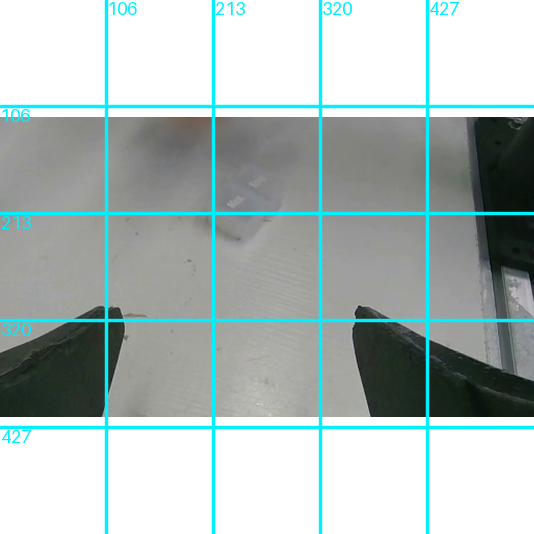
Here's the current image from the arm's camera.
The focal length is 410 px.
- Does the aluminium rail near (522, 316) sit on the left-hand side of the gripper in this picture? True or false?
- false
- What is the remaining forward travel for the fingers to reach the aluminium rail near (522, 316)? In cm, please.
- 7.9 cm
